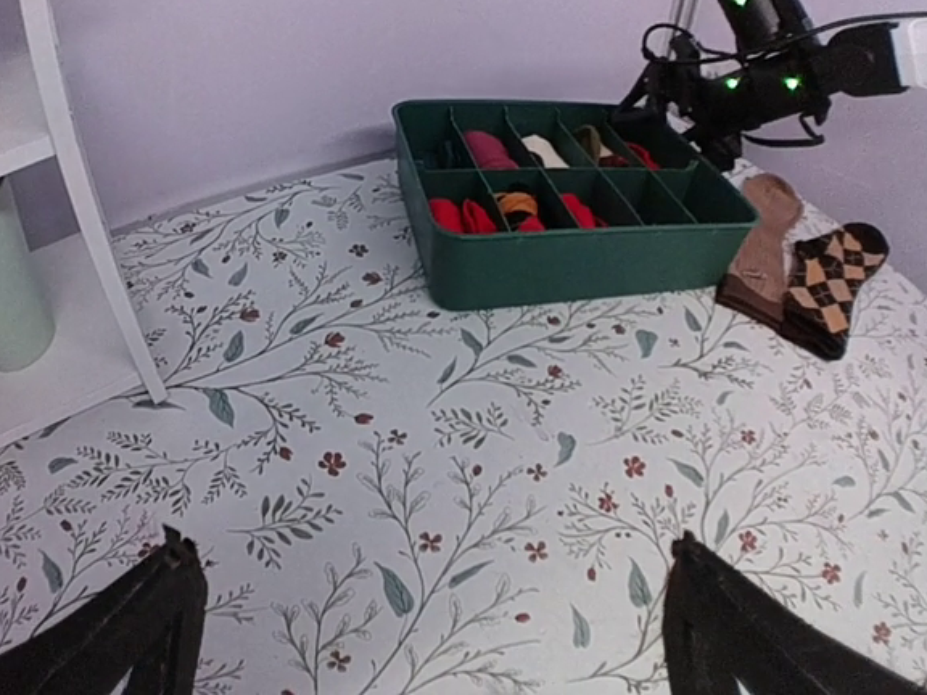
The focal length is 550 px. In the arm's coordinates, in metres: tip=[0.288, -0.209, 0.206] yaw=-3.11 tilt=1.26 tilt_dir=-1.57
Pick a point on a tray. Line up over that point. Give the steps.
Tray: pixel (564, 261)
Going straight down, the gripper lands at: (401, 692)
Offset right in the picture ~ 0.114 m
Offset up in the picture ~ 0.287 m
Picture right, in the arm's axes = (cos(yaw), sin(yaw)) = (cos(-3.11), sin(-3.11)) = (-1.000, -0.032)
Picture up, in the arm's axes = (-sin(yaw), cos(yaw)) = (0.032, -1.000)
Move = offset right * picture right + offset up * picture up = 0.114 * (-1.000, -0.032) + 0.287 * (0.032, -1.000) = (-0.105, -0.291) m
Goal = tip + move = (0.288, -0.209) + (-0.105, -0.291) = (0.183, -0.500) m
Length of the move = sqrt((-0.105)**2 + (-0.291)**2) = 0.309 m
Already lined up (within 0.02 m)? 0.309 >= 0.02, so no
